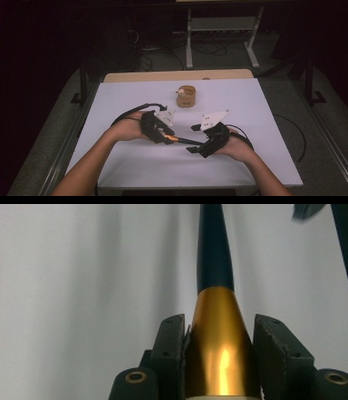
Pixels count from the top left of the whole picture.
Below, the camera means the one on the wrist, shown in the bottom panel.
Say the depth of the gold ferrule near column 219, row 355.
Approximately 7.5 cm.
Find the distance between the surface at column 276, row 268 and the camera.
The depth is 21.2 cm.
I'd like the distance from the camera to the surface at column 255, row 219.
That's 22.6 cm.
whats closer to the camera the surface at column 94, row 225 or the surface at column 145, row 380
Going with the surface at column 145, row 380.
How far does the camera sit from the surface at column 245, row 363?
About 7.5 cm from the camera.
Would you say the surface at column 290, row 257 sits under 50 cm away from the camera?
yes
